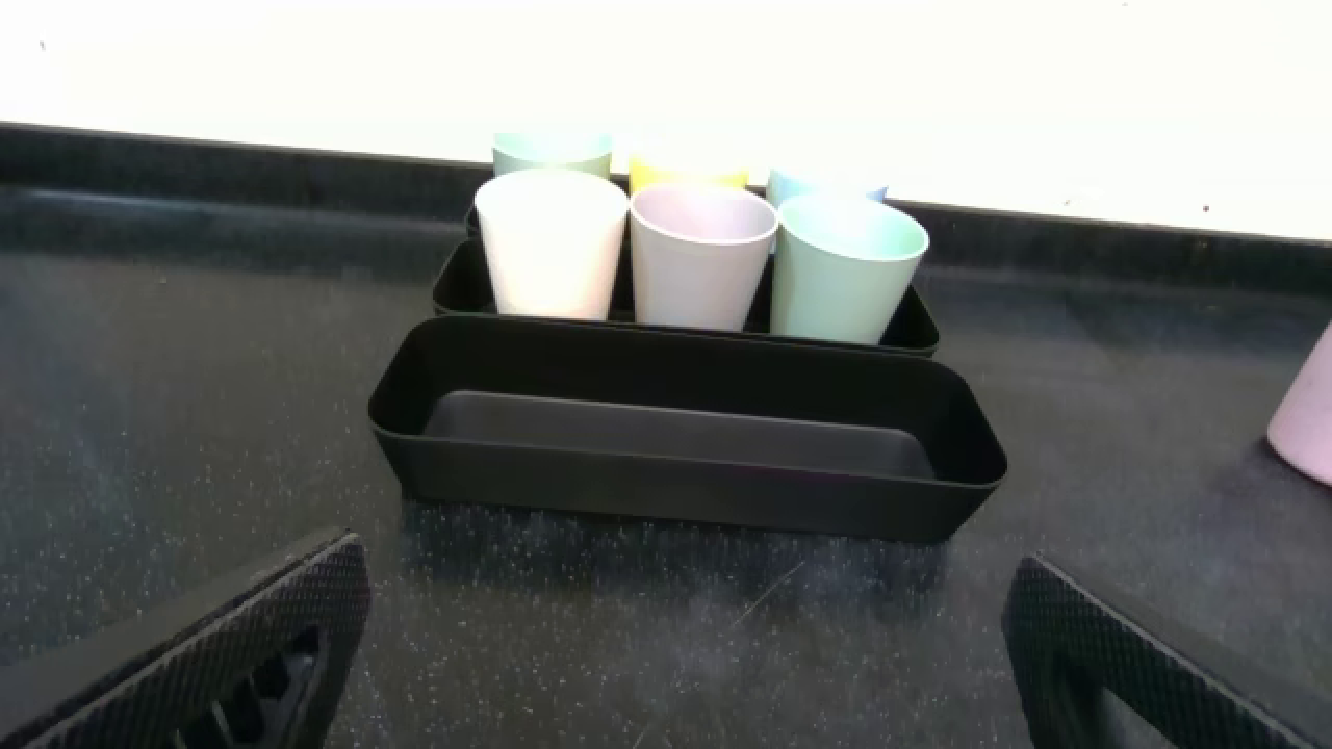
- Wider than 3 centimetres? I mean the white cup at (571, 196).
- yes
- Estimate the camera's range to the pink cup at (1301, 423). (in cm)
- 39.3 centimetres
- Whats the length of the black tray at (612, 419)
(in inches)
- 11.2 inches
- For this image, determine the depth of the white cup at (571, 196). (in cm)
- 38.7 centimetres
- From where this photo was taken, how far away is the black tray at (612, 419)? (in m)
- 0.366 metres
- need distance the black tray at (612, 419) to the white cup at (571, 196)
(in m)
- 0.131 metres
